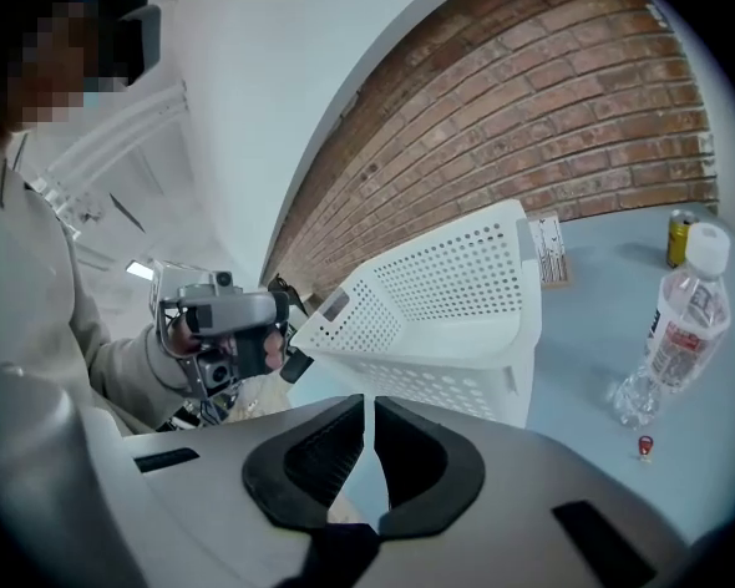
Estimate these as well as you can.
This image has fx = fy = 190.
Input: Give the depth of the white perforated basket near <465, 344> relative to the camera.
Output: Roughly 34.7 centimetres
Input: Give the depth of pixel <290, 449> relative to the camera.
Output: Roughly 5.3 centimetres
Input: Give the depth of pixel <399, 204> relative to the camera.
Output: Roughly 75.8 centimetres
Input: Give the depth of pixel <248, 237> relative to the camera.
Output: Roughly 191.8 centimetres
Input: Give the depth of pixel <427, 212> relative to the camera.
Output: Roughly 70.3 centimetres
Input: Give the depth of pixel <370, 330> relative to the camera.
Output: Roughly 44.5 centimetres
